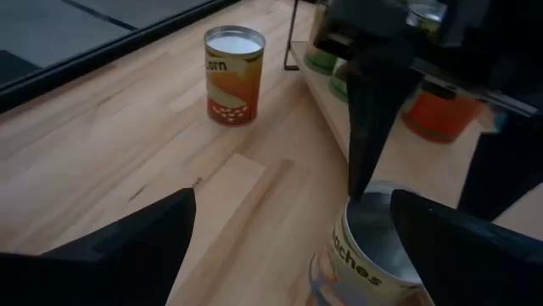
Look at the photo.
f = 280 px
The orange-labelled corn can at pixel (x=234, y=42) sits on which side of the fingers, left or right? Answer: Left
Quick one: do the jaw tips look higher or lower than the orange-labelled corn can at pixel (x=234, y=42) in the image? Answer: Lower
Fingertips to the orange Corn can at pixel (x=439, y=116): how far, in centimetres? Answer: 25.5 cm
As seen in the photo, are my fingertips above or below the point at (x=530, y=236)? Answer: Above
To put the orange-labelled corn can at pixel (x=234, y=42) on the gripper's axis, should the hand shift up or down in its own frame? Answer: Up
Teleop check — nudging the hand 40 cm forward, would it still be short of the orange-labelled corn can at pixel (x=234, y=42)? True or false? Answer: False
